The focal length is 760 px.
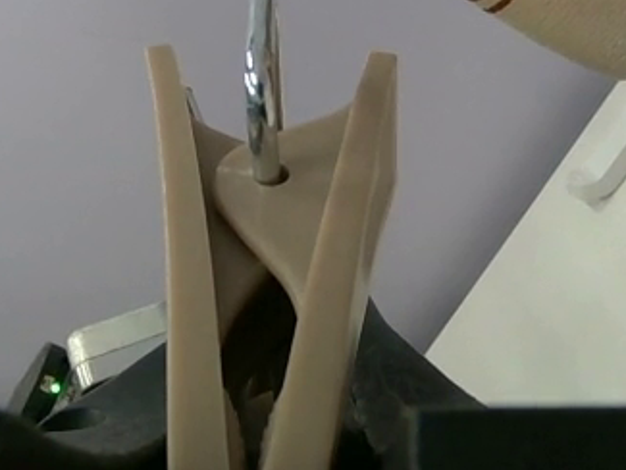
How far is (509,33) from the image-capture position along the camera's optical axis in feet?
2.253

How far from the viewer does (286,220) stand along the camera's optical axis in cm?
10.0

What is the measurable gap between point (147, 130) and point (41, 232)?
143mm

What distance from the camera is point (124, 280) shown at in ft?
2.455

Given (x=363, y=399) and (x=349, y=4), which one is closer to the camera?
(x=363, y=399)

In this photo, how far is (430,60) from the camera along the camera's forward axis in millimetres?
691

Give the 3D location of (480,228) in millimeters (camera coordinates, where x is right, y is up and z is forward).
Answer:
(170, 7, 770)

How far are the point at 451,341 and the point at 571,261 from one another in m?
0.163

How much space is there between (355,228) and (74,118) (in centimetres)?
63.2

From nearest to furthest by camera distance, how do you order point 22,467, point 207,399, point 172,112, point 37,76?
point 22,467
point 207,399
point 172,112
point 37,76

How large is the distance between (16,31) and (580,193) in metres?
0.497

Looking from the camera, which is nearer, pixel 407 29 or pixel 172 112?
pixel 172 112

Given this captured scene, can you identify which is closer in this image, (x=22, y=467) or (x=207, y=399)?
(x=22, y=467)

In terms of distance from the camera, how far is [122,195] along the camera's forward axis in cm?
71.5

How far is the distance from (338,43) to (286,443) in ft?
2.074

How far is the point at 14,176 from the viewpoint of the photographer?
695 millimetres

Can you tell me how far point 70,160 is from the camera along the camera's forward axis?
0.694 metres

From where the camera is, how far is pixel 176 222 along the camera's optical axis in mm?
96

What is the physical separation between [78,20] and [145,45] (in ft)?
0.196

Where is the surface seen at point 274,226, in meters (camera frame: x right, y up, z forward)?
(-0.005, 0.001, 0.099)

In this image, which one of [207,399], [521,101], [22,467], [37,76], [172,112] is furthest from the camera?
[521,101]

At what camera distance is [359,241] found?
0.094m

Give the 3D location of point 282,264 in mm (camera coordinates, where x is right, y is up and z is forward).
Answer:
(-4, -4, 95)
